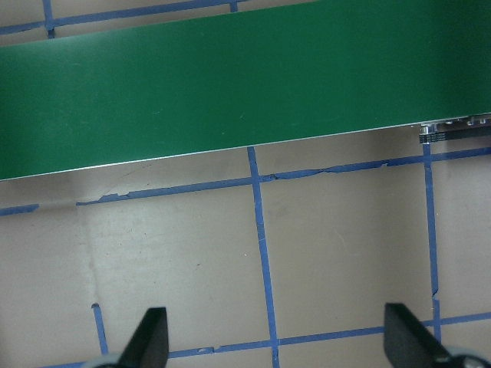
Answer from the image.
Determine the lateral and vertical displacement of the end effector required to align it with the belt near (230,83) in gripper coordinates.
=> left: 3.2 centimeters / up: 14.4 centimeters
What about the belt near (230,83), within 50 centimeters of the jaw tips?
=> yes
